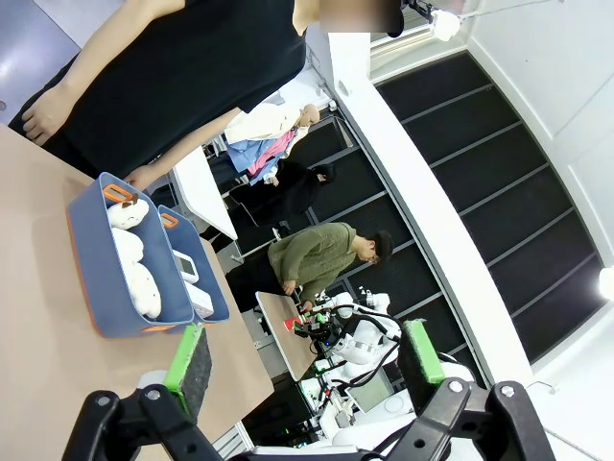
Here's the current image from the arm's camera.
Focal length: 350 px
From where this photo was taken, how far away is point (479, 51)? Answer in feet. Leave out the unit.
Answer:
12.5
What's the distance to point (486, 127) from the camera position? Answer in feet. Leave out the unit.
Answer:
12.7
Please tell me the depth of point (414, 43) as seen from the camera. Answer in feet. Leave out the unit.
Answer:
12.7
